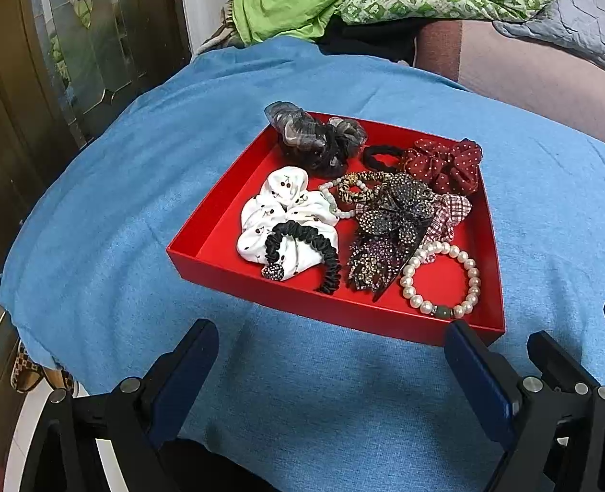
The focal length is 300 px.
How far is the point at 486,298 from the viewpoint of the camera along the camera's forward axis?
17.8 cm

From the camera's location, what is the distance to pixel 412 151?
27.3cm

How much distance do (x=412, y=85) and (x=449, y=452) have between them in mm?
576

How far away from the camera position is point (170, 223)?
262 mm

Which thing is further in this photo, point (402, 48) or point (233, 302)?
point (402, 48)

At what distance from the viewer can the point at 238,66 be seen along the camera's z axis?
526 millimetres

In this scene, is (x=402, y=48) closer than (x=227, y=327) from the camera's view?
No

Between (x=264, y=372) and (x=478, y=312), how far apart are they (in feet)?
0.50

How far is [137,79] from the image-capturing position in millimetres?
779

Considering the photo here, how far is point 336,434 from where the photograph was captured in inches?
5.85

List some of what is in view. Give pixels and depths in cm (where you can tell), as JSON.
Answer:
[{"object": "pearl bracelet", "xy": [440, 282]}, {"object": "red tray", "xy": [219, 226], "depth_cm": 25.0}, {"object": "pink bed cover", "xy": [550, 87], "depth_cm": 41.1}, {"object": "rhinestone flower hair comb", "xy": [394, 212], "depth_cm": 18.4}, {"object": "white scrunchie", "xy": [282, 202], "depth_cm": 23.6}, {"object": "red dotted scrunchie", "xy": [445, 162], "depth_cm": 26.0}]

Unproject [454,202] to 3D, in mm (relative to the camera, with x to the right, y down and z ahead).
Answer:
(126, -36, 219)

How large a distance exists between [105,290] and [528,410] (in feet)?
0.94

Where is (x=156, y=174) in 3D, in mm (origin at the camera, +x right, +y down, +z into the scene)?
(-180, -85, 320)

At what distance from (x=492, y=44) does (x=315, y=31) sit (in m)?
0.42

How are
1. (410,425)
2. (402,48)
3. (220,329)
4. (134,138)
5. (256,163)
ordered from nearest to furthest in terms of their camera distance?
(410,425)
(220,329)
(256,163)
(134,138)
(402,48)

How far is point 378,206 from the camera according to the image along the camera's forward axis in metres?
0.19

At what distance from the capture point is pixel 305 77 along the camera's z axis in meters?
0.49
